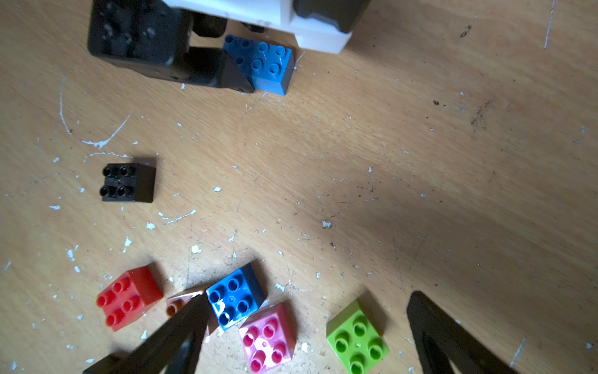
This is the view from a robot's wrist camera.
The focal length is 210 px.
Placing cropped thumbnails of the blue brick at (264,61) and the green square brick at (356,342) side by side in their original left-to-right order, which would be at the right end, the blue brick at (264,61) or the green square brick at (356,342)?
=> The green square brick.
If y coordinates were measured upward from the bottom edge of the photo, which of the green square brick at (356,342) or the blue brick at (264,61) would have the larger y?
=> The blue brick.
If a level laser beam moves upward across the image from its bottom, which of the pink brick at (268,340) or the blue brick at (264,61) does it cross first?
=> The pink brick.
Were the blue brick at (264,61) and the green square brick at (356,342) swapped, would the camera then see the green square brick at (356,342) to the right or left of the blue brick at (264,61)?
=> Left.
